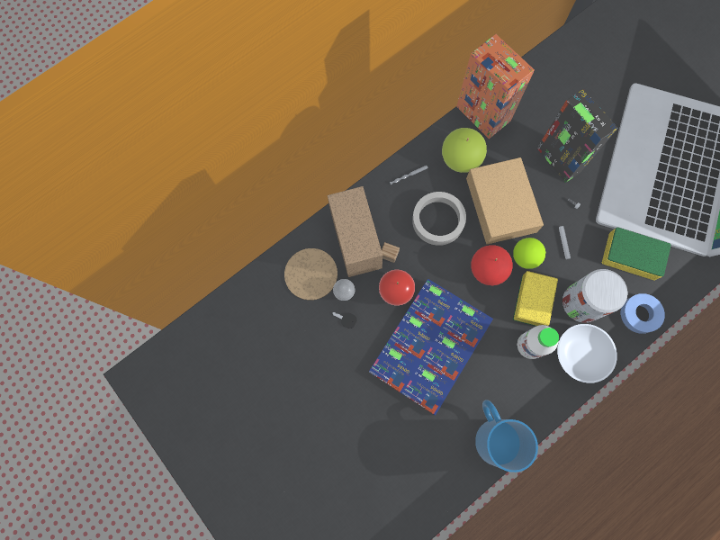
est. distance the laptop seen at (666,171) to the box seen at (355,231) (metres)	0.613
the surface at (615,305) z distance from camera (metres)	0.933
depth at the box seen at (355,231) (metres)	0.992
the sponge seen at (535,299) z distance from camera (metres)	1.015
